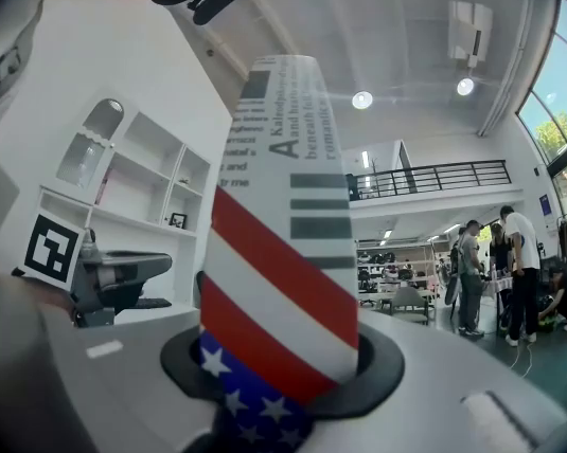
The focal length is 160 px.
Question: How much distance lies between the point at (x=357, y=181) and the point at (x=414, y=131), point to point? Give it in m.
Answer: about 2.35 m

Question: Along the viewing direction, how far away is the point at (x=156, y=148)? Give it in m.
Answer: about 0.97 m

Question: For this image, determine the depth of the point at (x=371, y=159). Give it in m.
Answer: about 4.32 m

